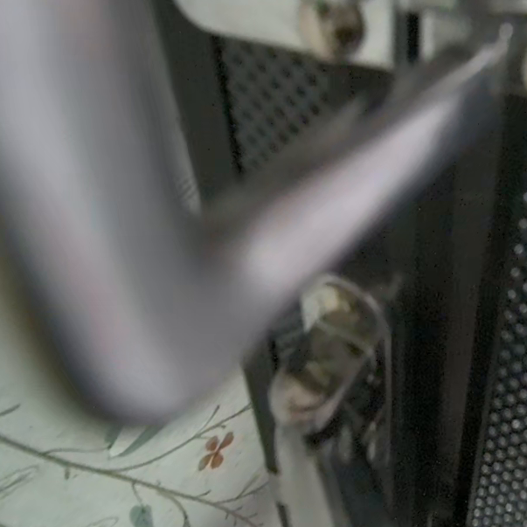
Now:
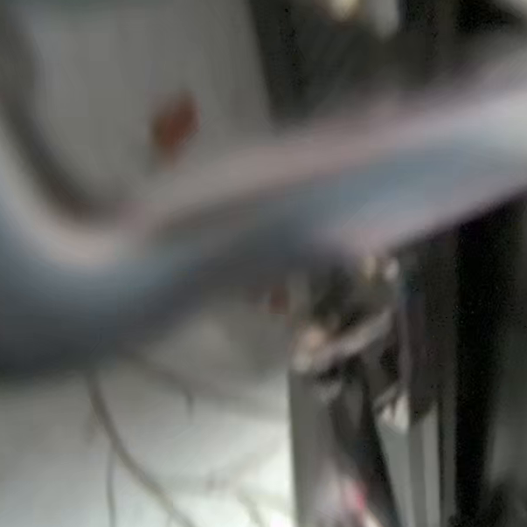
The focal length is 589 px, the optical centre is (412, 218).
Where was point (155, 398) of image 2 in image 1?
out of view
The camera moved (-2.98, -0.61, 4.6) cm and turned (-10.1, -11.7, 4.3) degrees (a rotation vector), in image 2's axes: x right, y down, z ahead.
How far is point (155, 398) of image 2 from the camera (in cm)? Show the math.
In image 1: out of view, so can't triangulate
Estimated depth ≈ 8.2 cm
